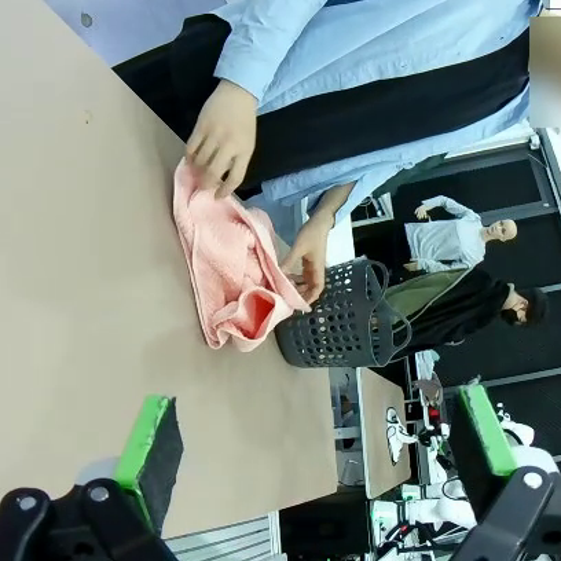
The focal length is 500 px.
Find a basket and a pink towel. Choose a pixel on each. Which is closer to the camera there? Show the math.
Basket: pixel (344, 332), depth ≈ 94.6 cm
Pink towel: pixel (244, 296), depth ≈ 74.9 cm
Compare the depths: 74.9 < 94.6
Closer: pink towel
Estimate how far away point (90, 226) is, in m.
0.529
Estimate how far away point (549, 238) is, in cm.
504.1
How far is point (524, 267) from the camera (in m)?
5.043
